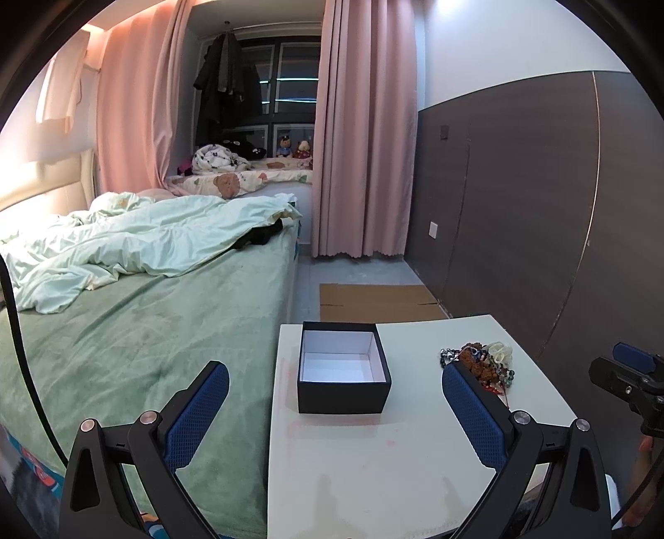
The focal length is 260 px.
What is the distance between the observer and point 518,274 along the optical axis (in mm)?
766

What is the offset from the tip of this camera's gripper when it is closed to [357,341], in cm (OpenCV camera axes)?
(3.6, 4.5, 24.5)

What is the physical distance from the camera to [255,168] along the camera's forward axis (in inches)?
84.44

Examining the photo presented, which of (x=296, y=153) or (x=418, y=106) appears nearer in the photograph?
(x=418, y=106)

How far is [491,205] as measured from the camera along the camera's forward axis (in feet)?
2.949

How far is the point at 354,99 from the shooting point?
134.8 centimetres

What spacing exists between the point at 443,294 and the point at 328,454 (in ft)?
4.248

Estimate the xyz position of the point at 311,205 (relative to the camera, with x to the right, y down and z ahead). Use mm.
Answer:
(-154, -582, 1718)

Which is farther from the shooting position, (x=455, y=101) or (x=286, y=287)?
(x=455, y=101)

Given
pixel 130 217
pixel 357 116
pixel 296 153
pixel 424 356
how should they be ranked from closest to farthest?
pixel 424 356, pixel 130 217, pixel 357 116, pixel 296 153

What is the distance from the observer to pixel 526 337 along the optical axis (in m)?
0.710

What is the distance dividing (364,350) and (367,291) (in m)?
1.147

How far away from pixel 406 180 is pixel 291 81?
70.06 inches

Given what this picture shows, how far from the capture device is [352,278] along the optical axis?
166.5 centimetres

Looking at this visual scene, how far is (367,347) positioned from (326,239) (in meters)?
1.472

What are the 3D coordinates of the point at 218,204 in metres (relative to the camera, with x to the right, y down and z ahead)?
(-0.594, -0.434, 1.176)

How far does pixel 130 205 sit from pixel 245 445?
141.4cm

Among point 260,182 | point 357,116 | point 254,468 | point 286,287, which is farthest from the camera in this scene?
point 260,182

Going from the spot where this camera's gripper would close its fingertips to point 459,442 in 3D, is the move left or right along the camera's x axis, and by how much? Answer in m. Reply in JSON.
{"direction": "right", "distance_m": 0.153}

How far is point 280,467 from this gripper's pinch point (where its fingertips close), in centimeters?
18.4

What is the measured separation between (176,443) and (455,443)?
0.302m

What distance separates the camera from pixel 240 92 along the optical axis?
1720 mm

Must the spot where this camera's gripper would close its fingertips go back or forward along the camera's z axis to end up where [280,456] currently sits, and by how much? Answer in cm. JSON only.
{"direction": "forward", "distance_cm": 9.8}

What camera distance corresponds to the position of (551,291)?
1.973ft

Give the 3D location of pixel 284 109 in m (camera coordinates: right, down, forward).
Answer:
(-0.518, -1.891, 2.182)

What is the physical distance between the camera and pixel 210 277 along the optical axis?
59.6 cm
